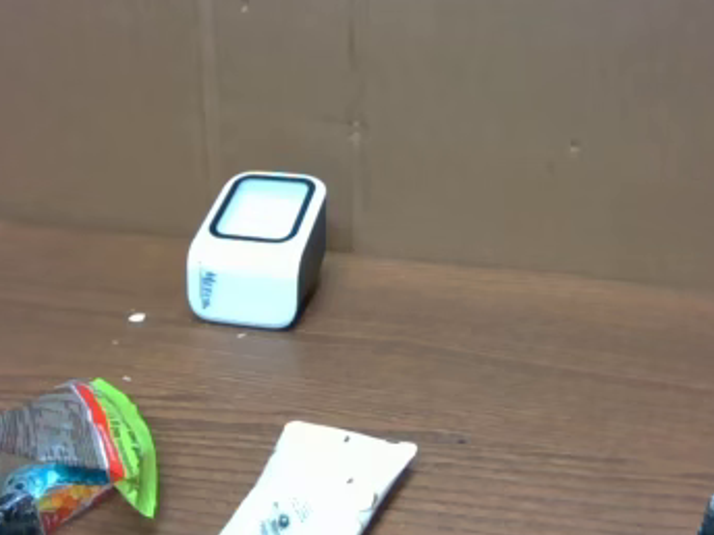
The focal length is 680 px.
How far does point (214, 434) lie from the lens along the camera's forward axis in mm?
406

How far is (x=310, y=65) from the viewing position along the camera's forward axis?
0.609 m

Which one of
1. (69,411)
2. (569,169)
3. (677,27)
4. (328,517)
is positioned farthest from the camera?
(569,169)

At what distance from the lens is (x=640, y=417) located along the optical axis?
42.1 cm

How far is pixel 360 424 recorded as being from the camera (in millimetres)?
415

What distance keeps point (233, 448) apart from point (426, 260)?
312mm

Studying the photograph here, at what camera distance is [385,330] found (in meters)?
0.524

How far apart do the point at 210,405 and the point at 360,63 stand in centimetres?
33.0

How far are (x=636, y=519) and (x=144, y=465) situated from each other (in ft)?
0.831

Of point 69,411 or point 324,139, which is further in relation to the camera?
point 324,139

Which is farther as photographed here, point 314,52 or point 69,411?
point 314,52

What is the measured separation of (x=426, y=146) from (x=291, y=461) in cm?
35.1

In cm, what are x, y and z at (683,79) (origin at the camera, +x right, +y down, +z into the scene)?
(26.3, -15.1, 54.0)

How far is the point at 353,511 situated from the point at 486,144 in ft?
1.232

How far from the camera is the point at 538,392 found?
0.447m

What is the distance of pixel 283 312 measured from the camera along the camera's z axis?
0.515m

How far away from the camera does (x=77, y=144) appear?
0.697 metres

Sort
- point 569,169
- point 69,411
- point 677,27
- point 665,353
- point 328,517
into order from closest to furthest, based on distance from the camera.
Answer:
point 328,517, point 69,411, point 665,353, point 677,27, point 569,169

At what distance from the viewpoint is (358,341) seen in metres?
0.507

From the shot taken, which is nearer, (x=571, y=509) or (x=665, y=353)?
(x=571, y=509)

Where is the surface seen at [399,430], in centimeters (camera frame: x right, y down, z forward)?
(2.6, 10.0, 40.9)

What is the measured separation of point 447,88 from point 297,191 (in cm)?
16.0

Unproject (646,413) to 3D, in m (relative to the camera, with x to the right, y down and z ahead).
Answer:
(0.185, 0.094, 0.425)
